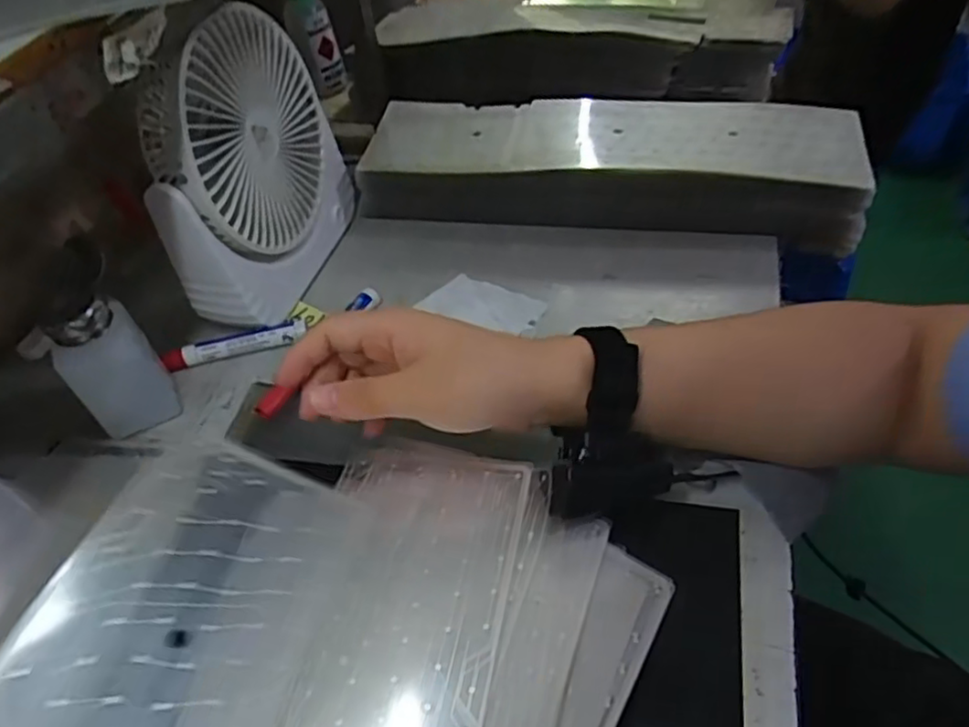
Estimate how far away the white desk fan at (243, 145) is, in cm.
51.4
